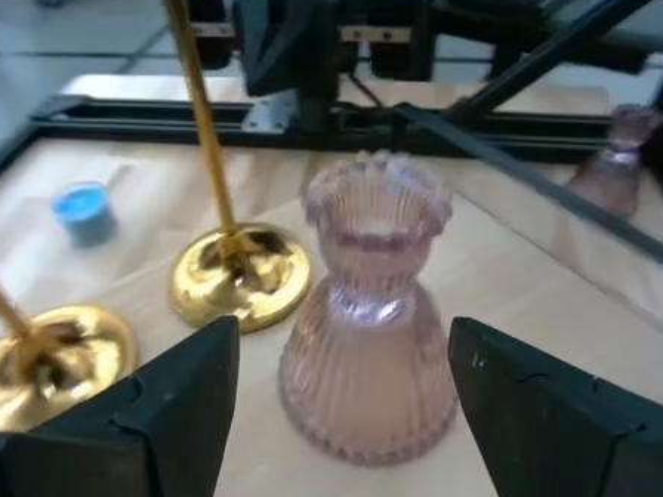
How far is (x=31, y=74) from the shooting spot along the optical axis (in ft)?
8.484

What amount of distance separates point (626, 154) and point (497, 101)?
0.126 meters

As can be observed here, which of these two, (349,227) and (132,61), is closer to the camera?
(349,227)

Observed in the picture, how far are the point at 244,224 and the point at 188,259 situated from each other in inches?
1.29

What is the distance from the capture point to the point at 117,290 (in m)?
0.215

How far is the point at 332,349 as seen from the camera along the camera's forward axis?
0.500ft

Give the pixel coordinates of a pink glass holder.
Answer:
[361,330]

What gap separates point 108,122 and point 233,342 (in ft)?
1.922

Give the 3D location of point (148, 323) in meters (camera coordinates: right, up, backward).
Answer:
(-0.079, -0.032, -0.202)

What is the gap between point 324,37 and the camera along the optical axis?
0.319 m

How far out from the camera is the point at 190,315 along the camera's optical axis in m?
0.204

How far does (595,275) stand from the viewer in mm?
410

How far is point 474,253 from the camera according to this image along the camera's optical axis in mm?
228

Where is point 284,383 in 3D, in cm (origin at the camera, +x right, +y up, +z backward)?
(-1.7, -5.0, -17.4)

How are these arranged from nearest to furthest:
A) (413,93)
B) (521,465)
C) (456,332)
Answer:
1. (521,465)
2. (456,332)
3. (413,93)

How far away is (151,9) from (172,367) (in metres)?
3.757

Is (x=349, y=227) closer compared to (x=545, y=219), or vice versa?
(x=349, y=227)

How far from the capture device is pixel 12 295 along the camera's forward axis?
41.0 centimetres
